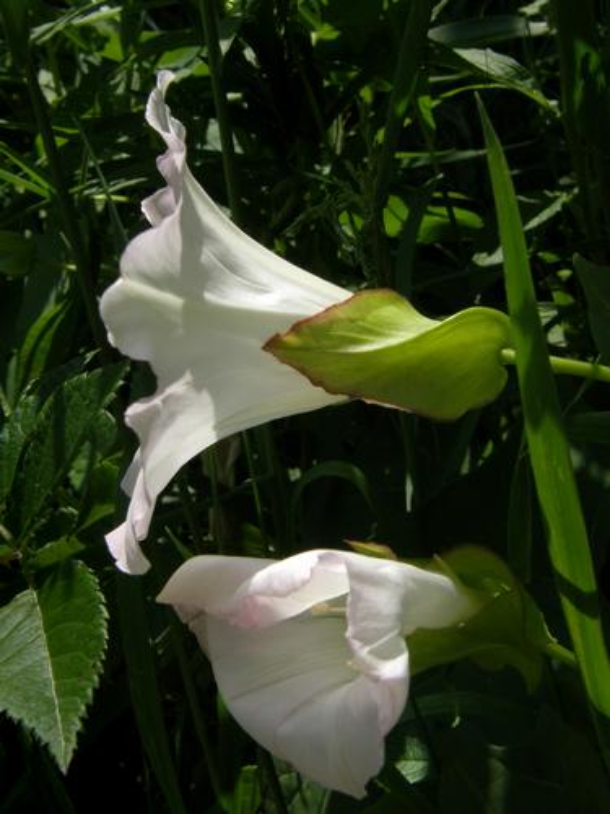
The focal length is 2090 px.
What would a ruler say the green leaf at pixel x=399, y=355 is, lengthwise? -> 0.026 metres
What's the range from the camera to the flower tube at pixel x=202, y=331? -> 0.232 metres
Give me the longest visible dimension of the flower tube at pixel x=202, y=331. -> 0.055 metres
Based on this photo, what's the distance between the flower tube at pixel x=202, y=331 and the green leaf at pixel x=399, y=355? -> 0.022 metres
